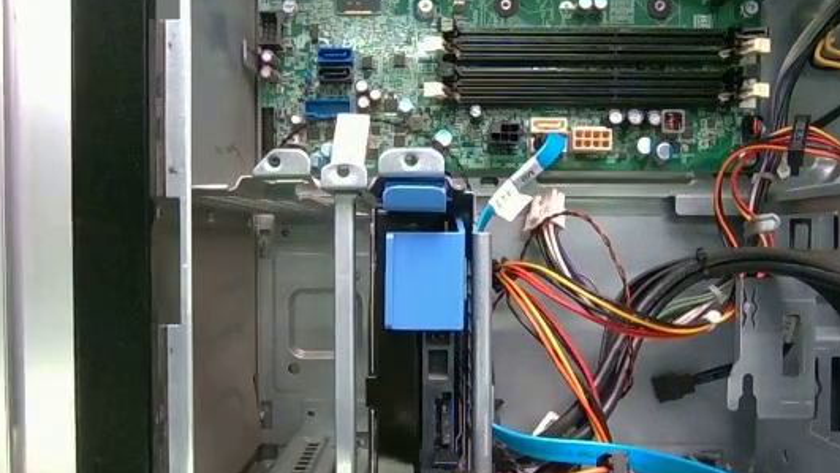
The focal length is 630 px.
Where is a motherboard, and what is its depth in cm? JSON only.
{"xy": [473, 8], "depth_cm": 30.5}
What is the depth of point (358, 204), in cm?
17.4
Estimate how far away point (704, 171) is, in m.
0.32
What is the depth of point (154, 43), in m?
0.15
